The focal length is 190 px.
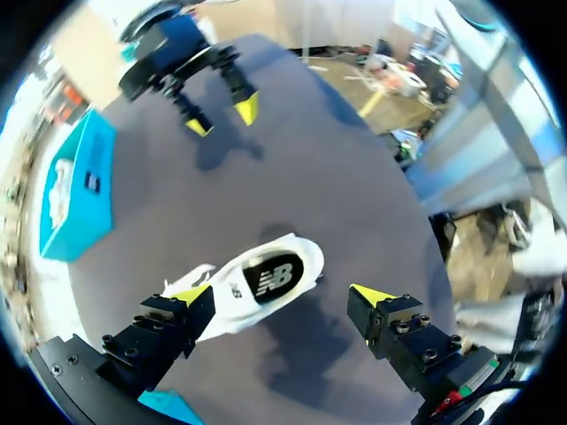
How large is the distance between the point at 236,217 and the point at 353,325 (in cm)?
27.3

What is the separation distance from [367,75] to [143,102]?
212.2 centimetres

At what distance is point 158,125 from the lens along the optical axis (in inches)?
14.68

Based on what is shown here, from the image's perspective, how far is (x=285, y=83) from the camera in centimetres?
39.8

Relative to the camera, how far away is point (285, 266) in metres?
0.251

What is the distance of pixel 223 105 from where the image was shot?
1.242ft

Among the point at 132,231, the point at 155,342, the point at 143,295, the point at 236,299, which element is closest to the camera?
the point at 155,342

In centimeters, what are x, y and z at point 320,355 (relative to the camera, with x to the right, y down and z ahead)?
(6.5, 23.6, 25.1)

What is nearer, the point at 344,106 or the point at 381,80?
the point at 344,106

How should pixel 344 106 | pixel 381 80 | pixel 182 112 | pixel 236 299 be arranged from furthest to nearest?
pixel 381 80 → pixel 344 106 → pixel 182 112 → pixel 236 299

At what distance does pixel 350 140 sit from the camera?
351 mm

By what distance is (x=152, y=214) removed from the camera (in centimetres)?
31.3

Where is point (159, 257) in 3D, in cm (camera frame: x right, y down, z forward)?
(-23.0, 7.6, 29.3)

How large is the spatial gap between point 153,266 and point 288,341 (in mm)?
279

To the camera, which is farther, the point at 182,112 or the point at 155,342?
the point at 182,112

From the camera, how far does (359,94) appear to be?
1.379 meters

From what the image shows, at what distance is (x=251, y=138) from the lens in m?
0.351

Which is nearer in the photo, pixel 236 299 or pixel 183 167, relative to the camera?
pixel 236 299

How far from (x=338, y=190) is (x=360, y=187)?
0.145 ft

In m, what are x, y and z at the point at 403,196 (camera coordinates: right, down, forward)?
(0.244, -0.042, 0.320)

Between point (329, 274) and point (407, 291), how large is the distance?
16.8 cm

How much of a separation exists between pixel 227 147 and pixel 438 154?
66.0 cm

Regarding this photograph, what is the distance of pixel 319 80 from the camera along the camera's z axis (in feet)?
1.326
